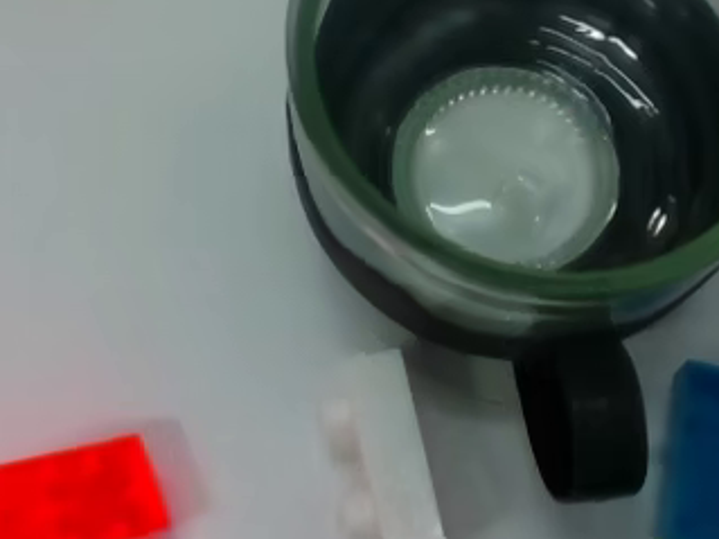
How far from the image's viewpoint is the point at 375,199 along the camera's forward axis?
186mm

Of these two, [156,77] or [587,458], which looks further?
[156,77]

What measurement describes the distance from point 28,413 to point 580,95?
102 millimetres

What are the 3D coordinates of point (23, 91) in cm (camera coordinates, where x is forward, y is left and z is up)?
(23.4, 5.7, 3.1)

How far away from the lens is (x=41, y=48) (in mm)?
237

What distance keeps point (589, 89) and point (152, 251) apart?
77mm

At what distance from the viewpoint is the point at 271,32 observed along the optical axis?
239 millimetres

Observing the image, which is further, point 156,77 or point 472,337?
point 156,77

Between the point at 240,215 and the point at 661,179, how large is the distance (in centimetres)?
6.9

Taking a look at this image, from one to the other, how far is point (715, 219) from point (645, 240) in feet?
0.06

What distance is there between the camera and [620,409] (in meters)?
0.19

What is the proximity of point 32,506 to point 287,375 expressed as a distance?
45 mm

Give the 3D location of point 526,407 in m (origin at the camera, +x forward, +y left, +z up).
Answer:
(0.213, -0.026, -0.021)

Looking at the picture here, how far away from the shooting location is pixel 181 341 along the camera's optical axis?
222mm

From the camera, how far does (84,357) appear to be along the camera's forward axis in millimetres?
220

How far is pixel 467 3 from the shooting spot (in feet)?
0.71

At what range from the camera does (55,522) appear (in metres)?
0.20

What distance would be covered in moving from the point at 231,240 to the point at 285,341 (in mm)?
20

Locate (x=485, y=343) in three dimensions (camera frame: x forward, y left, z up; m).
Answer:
(0.204, -0.019, -0.011)

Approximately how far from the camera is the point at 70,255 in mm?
225
